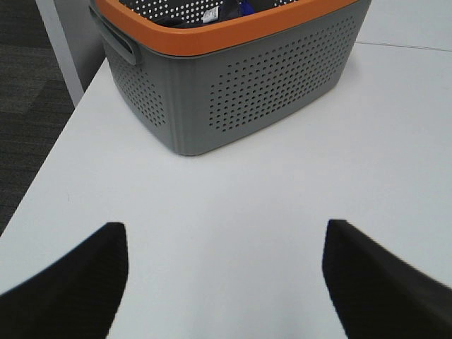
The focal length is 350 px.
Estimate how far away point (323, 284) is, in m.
0.37
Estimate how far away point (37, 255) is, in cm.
37.9
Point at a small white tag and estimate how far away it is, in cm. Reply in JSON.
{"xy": [210, 14], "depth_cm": 58.0}
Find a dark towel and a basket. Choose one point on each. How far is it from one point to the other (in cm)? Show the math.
Dark towel: at (185, 21), depth ≈ 61.1 cm
Basket: at (268, 78), depth ≈ 44.1 cm
Gap in the image plane ≈ 18.4 cm
Depth gap = 61.1 - 44.1 = 17.0 cm
Total distance = √(gap in the image plane² + depth gap²) = √(18.4² + 17.0²) = 25.1 cm
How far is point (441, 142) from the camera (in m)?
0.52
